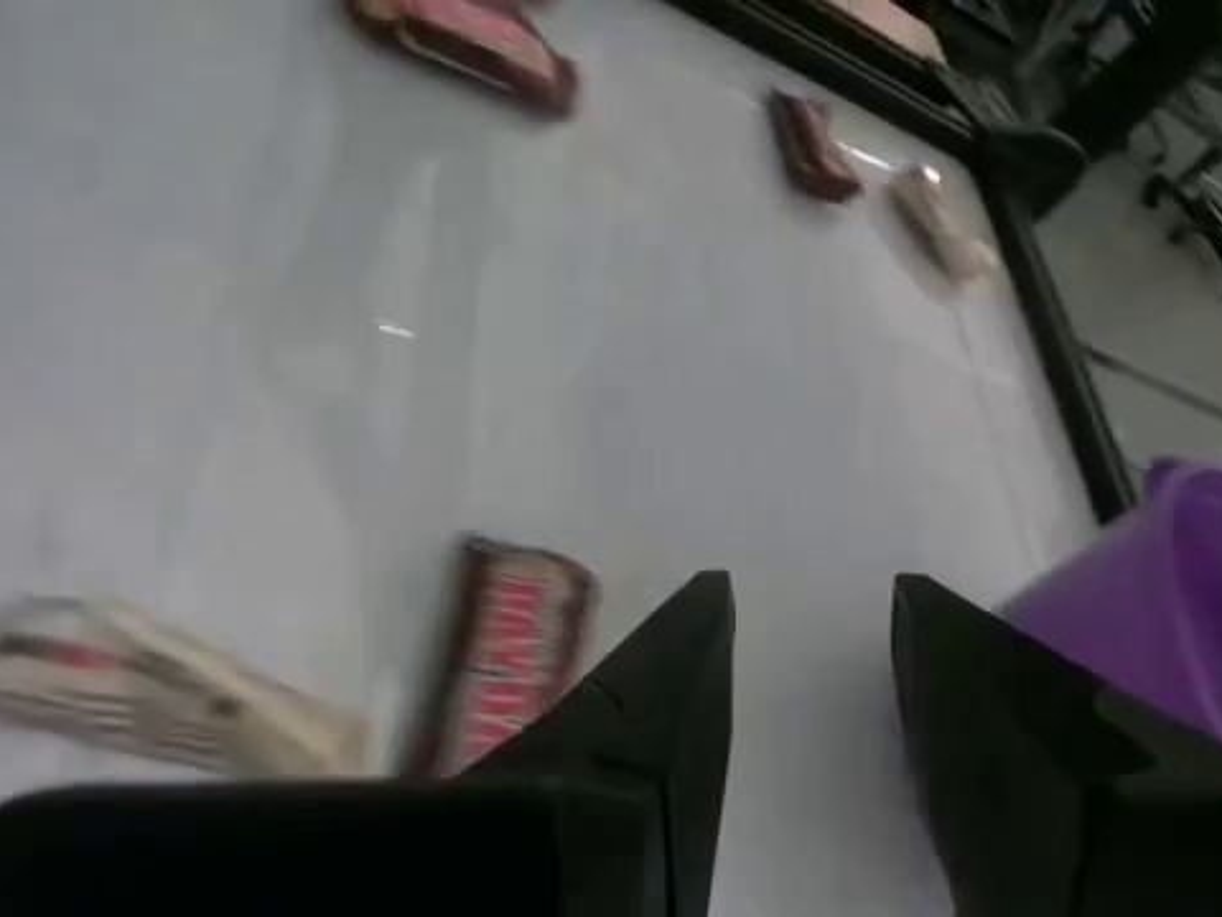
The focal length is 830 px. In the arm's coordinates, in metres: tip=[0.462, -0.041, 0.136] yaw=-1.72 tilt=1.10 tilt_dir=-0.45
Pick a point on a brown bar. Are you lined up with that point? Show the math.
Brown bar: at (510, 640)
Going straight down, the gripper lands at: (490, 833)
Error right in the image ≈ -0.010 m (measured parallel to the ground, though from here the point appears right of the landing spot)
Error up in the image ≈ 0.039 m
Image right, in the arm's axes = (cos(yaw), sin(yaw)) = (cos(-1.72), sin(-1.72)) = (-0.149, -0.989)
Image up, in the arm's axes = (-sin(yaw), cos(yaw)) = (0.989, -0.149)
Move = error right × image right + error up × image up = -0.010 × (-0.149, -0.989) + 0.039 × (0.989, -0.149) = (0.040, 0.004) m
New position = tip + move = (0.462, -0.041) + (0.040, 0.004) = (0.502, -0.037) m
Distance to move = √(0.040² + 0.004²) = 0.040 m
Lined up (within 0.02 m)? 0.040 ≥ 0.02, so no
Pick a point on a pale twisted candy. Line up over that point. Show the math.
Pale twisted candy: at (143, 689)
Going straight down, the gripper lands at: (490, 833)
Error right in the image ≈ -0.081 m
Error up in the image ≈ 0.014 m
Image right, in the arm's axes = (cos(yaw), sin(yaw)) = (cos(-1.72), sin(-1.72)) = (-0.149, -0.989)
Image up, in the arm's axes = (-sin(yaw), cos(yaw)) = (0.989, -0.149)
Move = error right × image right + error up × image up = -0.081 × (-0.149, -0.989) + 0.014 × (0.989, -0.149) = (0.026, 0.078) m
New position = tip + move = (0.462, -0.041) + (0.026, 0.078) = (0.488, 0.037) m
Distance to move = √(0.026² + 0.078²) = 0.082 m
Lined up to begin with (within 0.02 m)? 0.082 ≥ 0.02, so no
